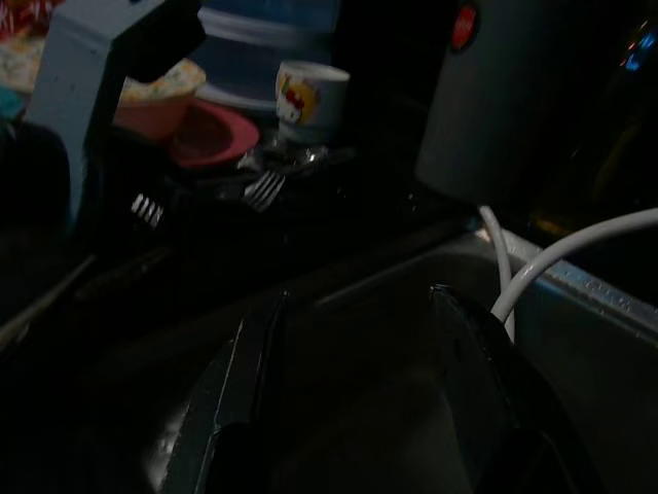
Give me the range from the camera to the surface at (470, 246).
Approximately 41.1 cm.
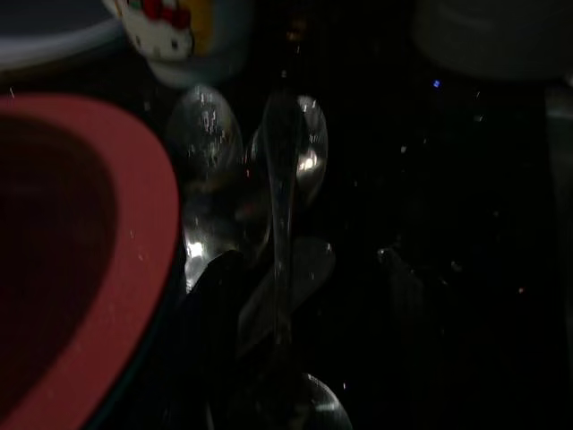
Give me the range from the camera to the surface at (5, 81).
Approximately 21.9 cm.
